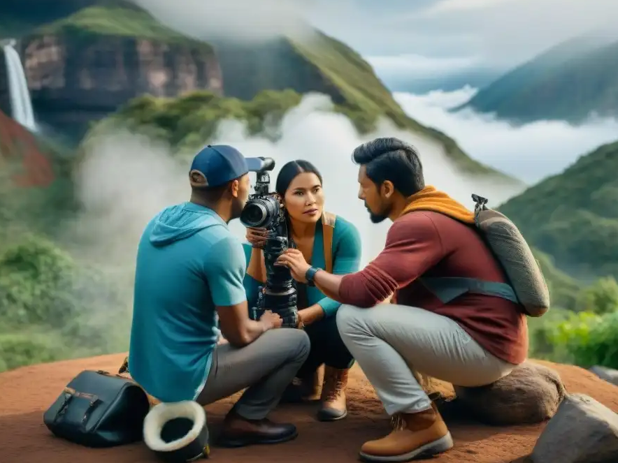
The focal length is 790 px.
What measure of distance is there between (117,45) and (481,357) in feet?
29.5

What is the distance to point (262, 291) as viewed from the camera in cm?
443

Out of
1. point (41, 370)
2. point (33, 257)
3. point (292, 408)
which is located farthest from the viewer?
point (33, 257)

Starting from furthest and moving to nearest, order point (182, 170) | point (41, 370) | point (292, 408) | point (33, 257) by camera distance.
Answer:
point (182, 170) → point (33, 257) → point (41, 370) → point (292, 408)

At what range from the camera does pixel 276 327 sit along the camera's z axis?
13.6ft

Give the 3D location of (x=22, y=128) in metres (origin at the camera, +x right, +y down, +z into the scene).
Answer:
(-3.88, -1.40, 10.83)

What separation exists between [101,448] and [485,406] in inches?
79.6

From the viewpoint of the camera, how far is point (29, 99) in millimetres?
11093

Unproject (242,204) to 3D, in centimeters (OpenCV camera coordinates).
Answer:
(-34, -14, 404)

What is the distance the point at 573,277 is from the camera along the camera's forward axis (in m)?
11.4

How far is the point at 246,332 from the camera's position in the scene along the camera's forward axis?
12.8 feet

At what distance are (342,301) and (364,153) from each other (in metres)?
0.77

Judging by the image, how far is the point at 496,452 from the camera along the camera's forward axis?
3881 millimetres

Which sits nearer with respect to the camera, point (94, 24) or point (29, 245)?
point (29, 245)

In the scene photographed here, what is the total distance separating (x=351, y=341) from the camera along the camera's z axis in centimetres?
386

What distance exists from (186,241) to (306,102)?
8361 mm

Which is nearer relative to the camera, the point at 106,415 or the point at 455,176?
the point at 106,415

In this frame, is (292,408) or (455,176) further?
(455,176)

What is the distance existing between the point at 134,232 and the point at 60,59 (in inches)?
109

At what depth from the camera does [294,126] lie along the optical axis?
11541 millimetres

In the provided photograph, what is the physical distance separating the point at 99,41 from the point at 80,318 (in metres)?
4.47

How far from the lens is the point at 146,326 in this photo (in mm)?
3857

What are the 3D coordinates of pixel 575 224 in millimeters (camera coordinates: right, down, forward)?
(3946, -103, 11639)
